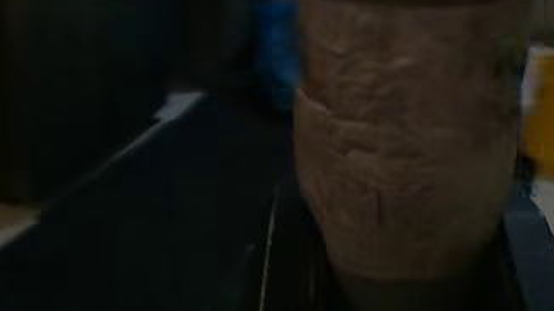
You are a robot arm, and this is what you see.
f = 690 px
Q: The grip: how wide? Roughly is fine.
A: In reality, the grip is 2 centimeters wide.
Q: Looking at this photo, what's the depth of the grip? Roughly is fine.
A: From the viewpoint of this photo, the grip is 7 centimeters away.
